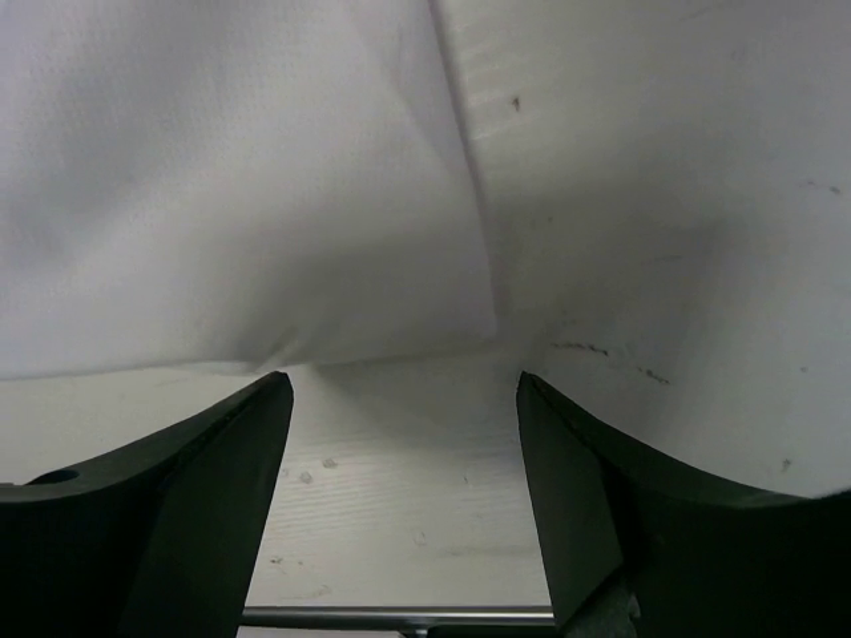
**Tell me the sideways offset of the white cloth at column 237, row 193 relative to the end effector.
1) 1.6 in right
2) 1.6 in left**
2) 1.6 in left

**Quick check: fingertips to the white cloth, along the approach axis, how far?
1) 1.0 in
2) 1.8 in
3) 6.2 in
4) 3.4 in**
1) 1.0 in

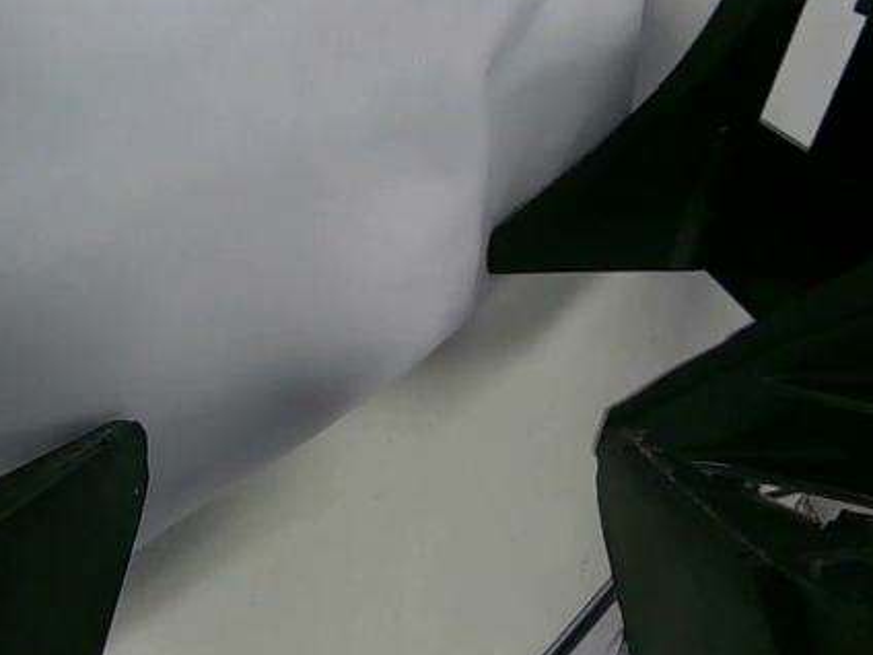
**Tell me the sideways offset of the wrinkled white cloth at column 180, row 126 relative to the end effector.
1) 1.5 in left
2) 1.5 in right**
1) 1.5 in left

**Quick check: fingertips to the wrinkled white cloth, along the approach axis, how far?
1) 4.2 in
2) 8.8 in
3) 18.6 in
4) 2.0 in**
4) 2.0 in

